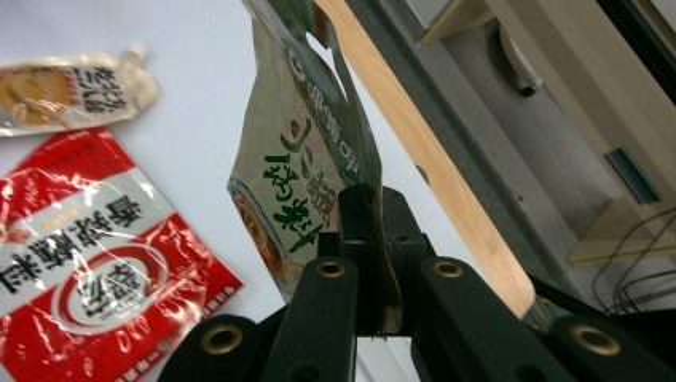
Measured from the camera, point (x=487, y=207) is 138cm away.
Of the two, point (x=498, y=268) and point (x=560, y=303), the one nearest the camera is point (x=498, y=268).
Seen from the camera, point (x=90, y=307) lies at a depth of 28cm.
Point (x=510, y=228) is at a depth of 139cm.
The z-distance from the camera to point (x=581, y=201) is 163cm.
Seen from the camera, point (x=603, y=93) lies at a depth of 114cm.
